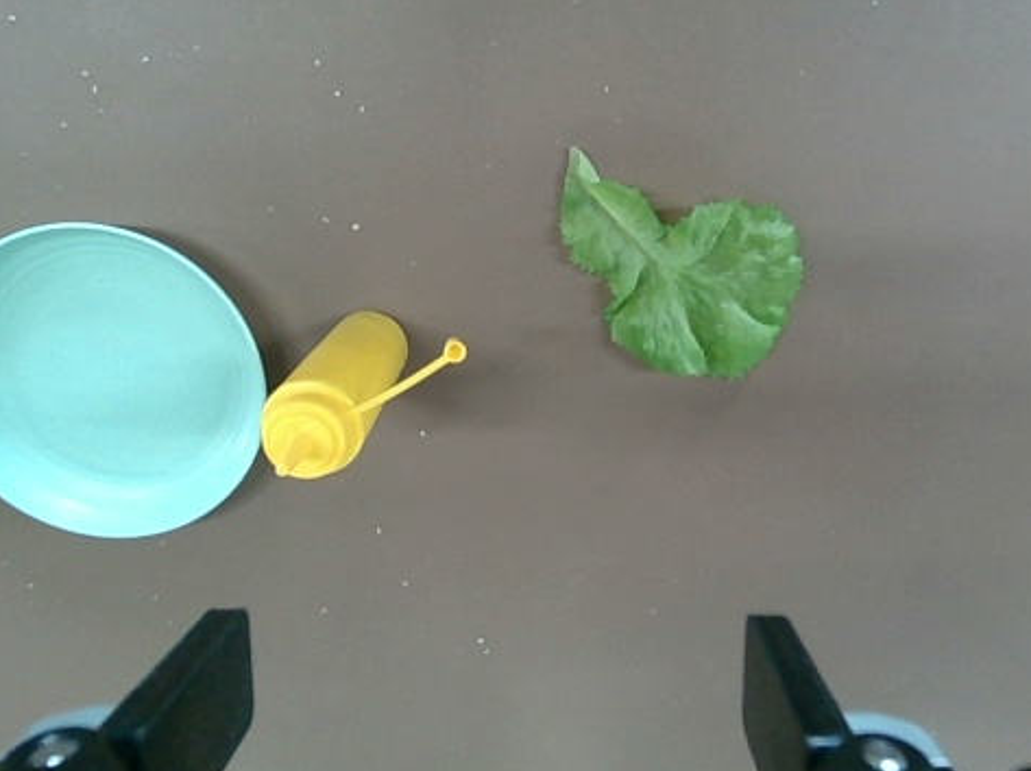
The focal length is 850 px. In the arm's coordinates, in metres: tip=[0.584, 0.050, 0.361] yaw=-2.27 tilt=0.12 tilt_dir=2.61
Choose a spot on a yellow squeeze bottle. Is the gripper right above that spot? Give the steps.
Yellow squeeze bottle: at (321, 412)
Going straight down, the gripper lands at: (525, 287)
Gap right in the image ≈ -0.090 m
Gap up in the image ≈ -0.028 m
Image right, in the arm's axes = (cos(yaw), sin(yaw)) = (cos(-2.27), sin(-2.27)) = (-0.644, -0.765)
Image up, in the arm's axes = (-sin(yaw), cos(yaw)) = (0.765, -0.644)
Move = gap right · image right + gap up · image up = -0.090 · (-0.644, -0.765) + (-0.028) · (0.765, -0.644) = (0.037, 0.087) m
Goal = tip + move = (0.584, 0.050) + (0.037, 0.087) = (0.621, 0.137) m
Length of the move = √(0.037² + 0.087²) = 0.095 m
Lined up (within 0.02 m)? 0.095 ≥ 0.02, so no
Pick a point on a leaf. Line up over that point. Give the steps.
Leaf: at (702, 286)
Going straight down, the gripper lands at: (525, 287)
Gap right in the image ≈ 0.108 m
Gap up in the image ≈ 0.001 m
Image right, in the arm's axes = (cos(yaw), sin(yaw)) = (cos(-2.27), sin(-2.27)) = (-0.644, -0.765)
Image up, in the arm's axes = (-sin(yaw), cos(yaw)) = (0.765, -0.644)
Move = gap right · image right + gap up · image up = 0.108 · (-0.644, -0.765) + 0.001 · (0.765, -0.644) = (-0.069, -0.083) m
Goal = tip + move = (0.584, 0.050) + (-0.069, -0.083) = (0.515, -0.033) m
Length of the move = √((-0.069)² + (-0.083)²) = 0.108 m
Lined up to begin with (within 0.02 m)? 0.108 ≥ 0.02, so no
